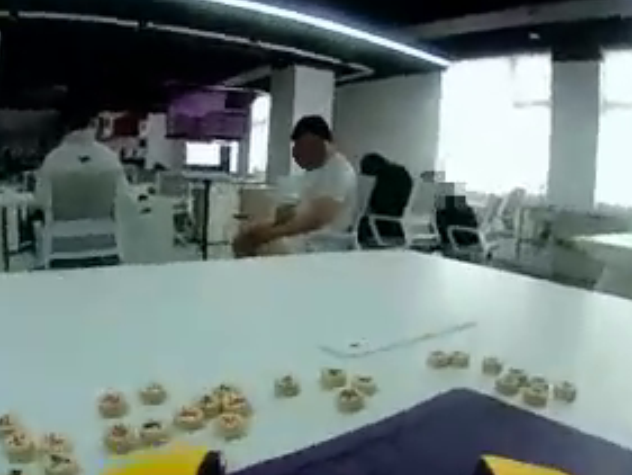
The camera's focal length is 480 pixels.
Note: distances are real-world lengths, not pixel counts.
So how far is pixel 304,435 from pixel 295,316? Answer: 343 millimeters or so.
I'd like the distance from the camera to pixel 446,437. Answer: About 376 millimeters.
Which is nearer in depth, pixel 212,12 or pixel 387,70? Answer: That would be pixel 212,12.
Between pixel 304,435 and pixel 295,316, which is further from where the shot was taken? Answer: Farther: pixel 295,316
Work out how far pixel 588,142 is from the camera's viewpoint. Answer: Roughly 4382 millimeters.
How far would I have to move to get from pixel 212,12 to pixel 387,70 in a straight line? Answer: Around 2745 millimeters, point to point.
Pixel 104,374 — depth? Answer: About 453 millimeters from the camera.
